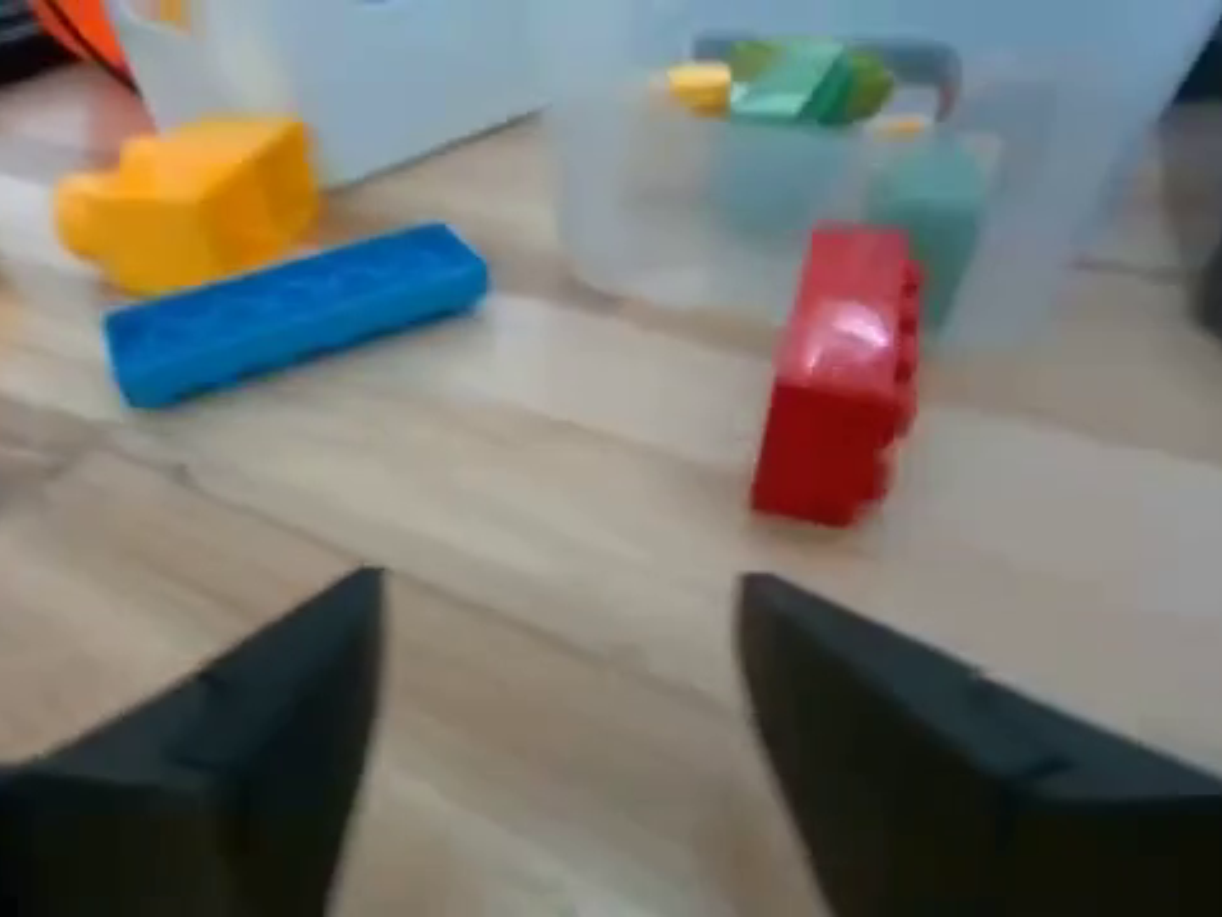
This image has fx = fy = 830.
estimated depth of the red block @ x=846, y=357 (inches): 5.9
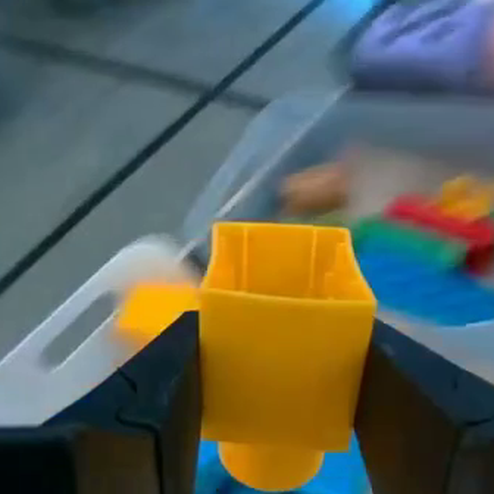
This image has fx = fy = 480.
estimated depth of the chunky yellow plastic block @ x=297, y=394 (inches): 3.6
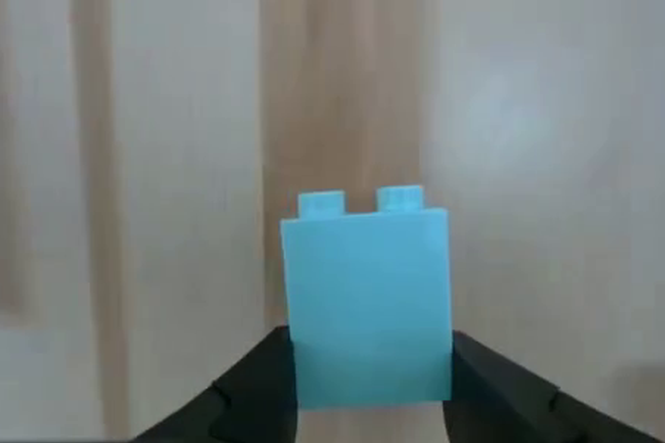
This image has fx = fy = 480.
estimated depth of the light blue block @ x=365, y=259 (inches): 3.5
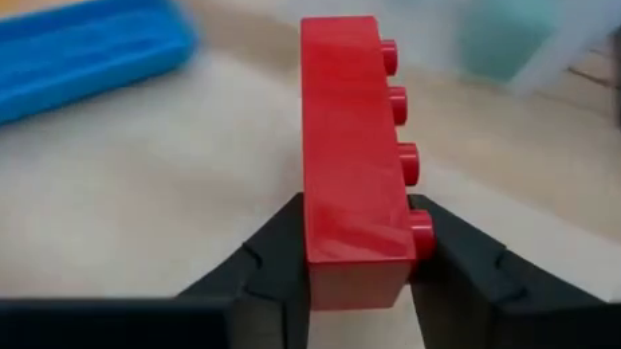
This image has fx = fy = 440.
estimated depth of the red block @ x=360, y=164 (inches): 3.3
